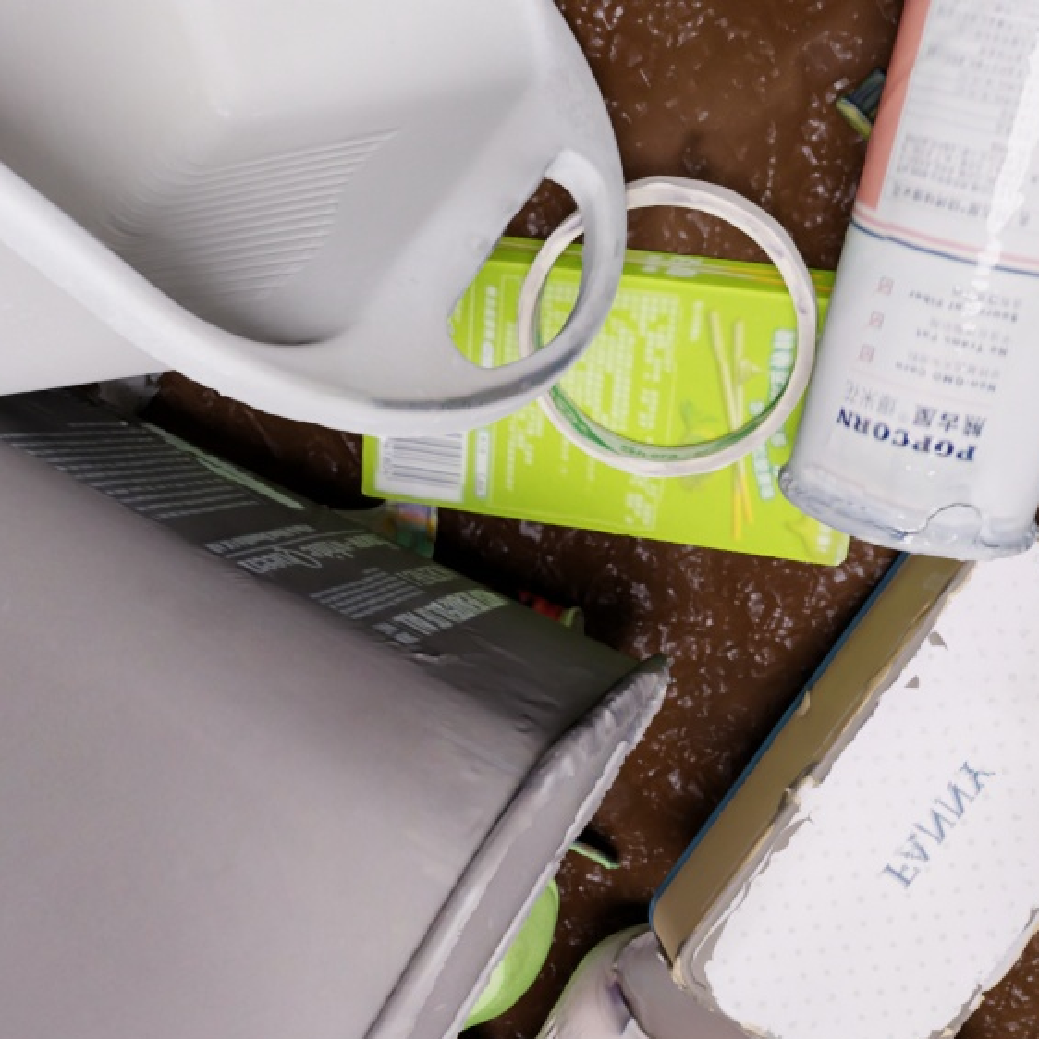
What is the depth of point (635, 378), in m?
0.51
